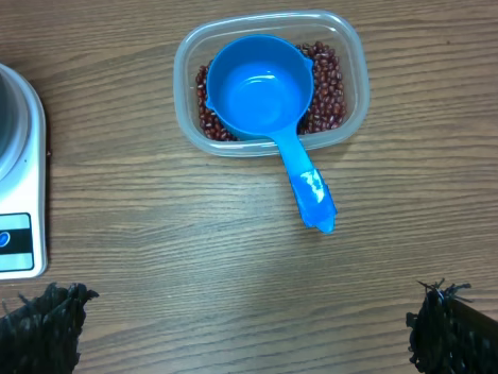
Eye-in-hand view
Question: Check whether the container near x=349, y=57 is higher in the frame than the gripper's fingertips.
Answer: Yes.

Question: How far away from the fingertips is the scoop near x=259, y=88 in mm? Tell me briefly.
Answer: The Euclidean distance from the gripper fingertips to the scoop near x=259, y=88 is 263mm.

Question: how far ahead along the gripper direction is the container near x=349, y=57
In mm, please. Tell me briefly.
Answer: The axial distance from the jaws to the container near x=349, y=57 is 242mm.

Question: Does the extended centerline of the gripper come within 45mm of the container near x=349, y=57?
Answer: no

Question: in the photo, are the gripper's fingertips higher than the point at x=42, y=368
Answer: Yes.

